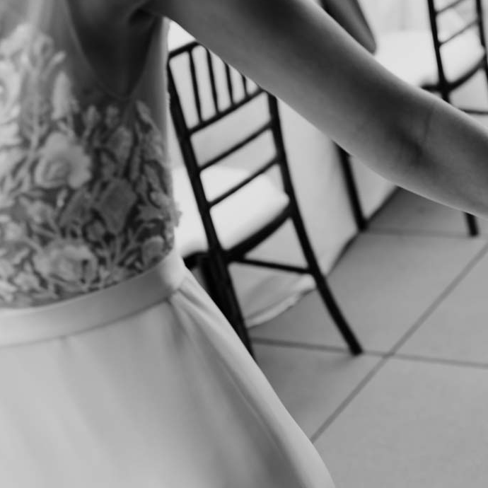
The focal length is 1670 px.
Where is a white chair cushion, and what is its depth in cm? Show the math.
Location: (225, 211)
Endpoints: (178, 220), (284, 192)
Size in pixels = sqrt((284 - 178)**2 + (220 - 192)**2) = 110 px
True size ~ 31.1 cm
Distance from the camera = focal length * true size / size in pixels = 1670 * 31.1 / 110 = 472.2 cm
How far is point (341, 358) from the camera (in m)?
4.835
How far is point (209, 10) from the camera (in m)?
2.551
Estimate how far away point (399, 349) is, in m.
4.802
